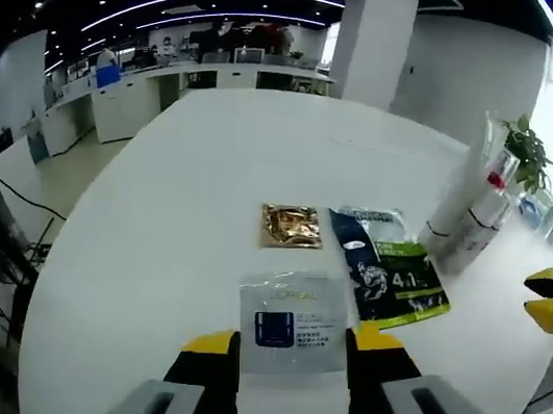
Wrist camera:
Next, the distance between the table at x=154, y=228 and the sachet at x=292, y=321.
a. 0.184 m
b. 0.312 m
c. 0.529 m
a
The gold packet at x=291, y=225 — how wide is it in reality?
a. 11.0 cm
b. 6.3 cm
b
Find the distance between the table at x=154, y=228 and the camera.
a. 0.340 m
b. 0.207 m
b
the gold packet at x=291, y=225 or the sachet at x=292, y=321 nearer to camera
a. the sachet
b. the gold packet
a
